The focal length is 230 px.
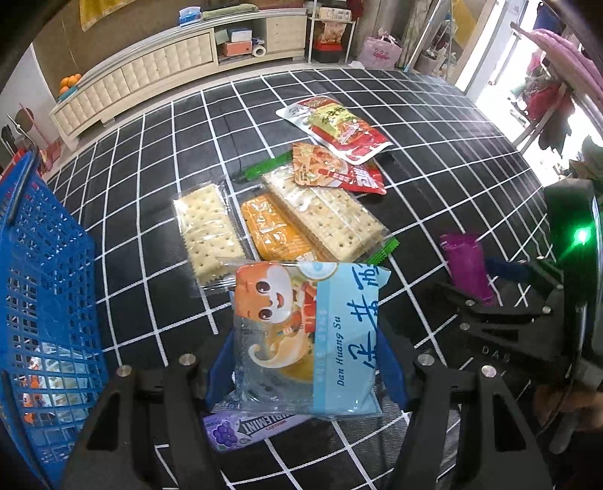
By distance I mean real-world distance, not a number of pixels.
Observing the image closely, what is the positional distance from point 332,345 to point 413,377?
0.038 metres

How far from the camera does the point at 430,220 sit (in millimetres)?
207

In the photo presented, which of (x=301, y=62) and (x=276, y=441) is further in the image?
(x=301, y=62)

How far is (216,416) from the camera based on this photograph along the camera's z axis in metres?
0.117

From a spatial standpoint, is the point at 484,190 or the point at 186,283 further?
the point at 484,190

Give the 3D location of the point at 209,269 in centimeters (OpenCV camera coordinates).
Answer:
(-7.0, 1.2, 16.0)

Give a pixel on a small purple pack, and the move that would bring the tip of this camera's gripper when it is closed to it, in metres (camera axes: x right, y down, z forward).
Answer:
(249, 428), offset (-0.035, 0.077, -0.018)

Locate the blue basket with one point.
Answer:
(42, 287)

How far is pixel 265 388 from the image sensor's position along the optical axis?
88 mm

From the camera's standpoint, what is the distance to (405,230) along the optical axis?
0.199m

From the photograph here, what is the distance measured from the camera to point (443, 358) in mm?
155

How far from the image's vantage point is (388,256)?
18.8 centimetres

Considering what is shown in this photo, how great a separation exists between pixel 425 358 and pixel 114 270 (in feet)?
0.804

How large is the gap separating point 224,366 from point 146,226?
17.5 centimetres

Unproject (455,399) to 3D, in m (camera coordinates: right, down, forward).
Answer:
(0.055, 0.054, 0.058)

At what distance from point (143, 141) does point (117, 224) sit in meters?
0.135

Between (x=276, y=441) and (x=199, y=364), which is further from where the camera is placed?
(x=276, y=441)

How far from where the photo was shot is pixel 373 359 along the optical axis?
0.302ft

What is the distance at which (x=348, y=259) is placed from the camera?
0.553ft
